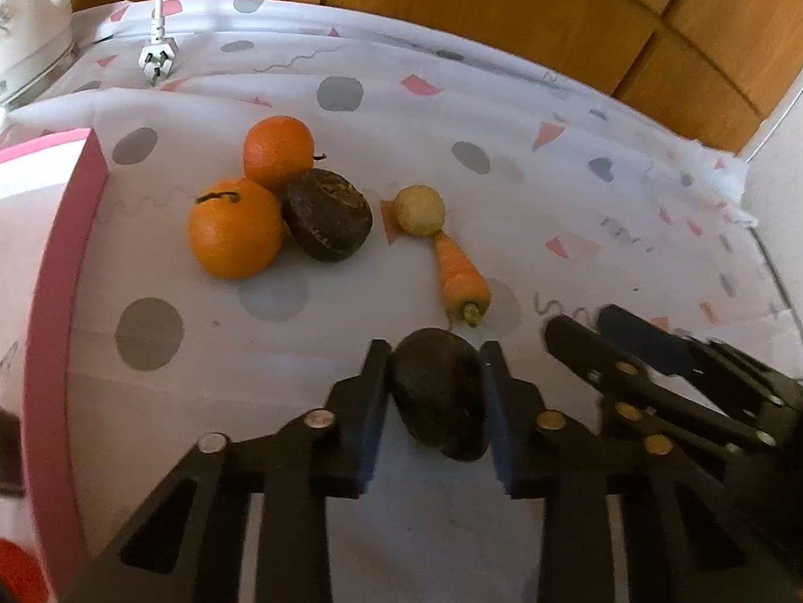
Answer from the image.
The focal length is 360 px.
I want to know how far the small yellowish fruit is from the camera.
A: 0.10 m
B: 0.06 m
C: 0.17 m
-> C
